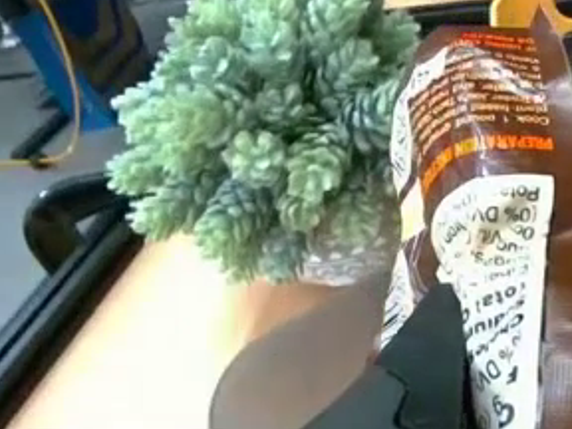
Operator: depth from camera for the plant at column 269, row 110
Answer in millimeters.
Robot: Roughly 238 millimeters.
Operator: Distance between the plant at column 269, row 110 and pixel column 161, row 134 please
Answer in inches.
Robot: Around 1.6 inches.
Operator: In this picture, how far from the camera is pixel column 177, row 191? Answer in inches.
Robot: Somewhere near 10.0 inches.
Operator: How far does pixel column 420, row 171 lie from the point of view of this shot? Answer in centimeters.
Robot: 11.1 centimeters.
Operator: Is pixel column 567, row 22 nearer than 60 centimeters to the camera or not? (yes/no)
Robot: Yes.
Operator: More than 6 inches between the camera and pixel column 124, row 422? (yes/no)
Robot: Yes.
